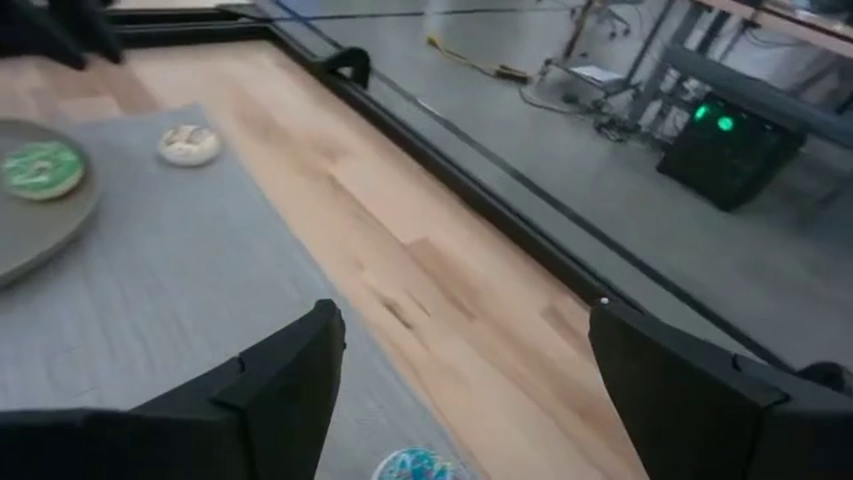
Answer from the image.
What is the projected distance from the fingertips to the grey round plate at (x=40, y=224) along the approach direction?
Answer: 188 millimeters
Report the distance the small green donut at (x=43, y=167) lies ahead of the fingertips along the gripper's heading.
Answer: 218 millimeters
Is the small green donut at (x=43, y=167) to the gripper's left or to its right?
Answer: Left
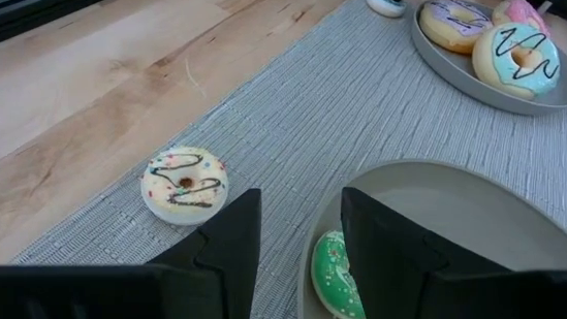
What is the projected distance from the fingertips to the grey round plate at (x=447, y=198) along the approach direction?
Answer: 110 millimeters
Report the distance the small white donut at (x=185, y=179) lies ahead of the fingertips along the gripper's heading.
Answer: 78 millimeters
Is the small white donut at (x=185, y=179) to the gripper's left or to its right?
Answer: Left
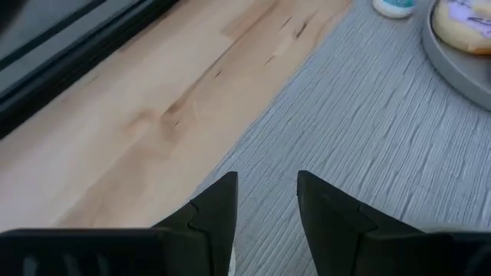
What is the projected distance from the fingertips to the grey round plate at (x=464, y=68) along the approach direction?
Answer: 163 millimeters
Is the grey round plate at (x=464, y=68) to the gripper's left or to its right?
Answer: Right
